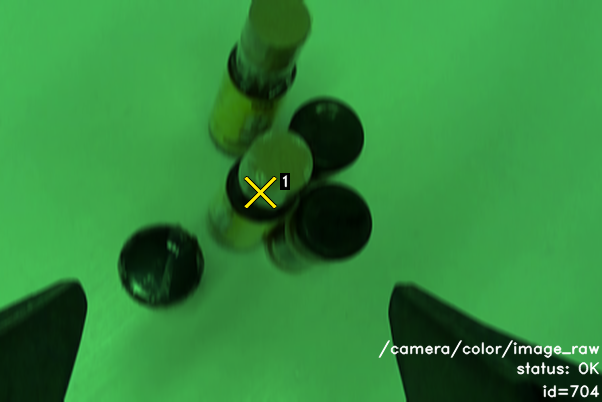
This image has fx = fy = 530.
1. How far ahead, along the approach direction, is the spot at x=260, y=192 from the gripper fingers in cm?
7.3
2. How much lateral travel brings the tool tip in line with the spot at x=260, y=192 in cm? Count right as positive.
0.7
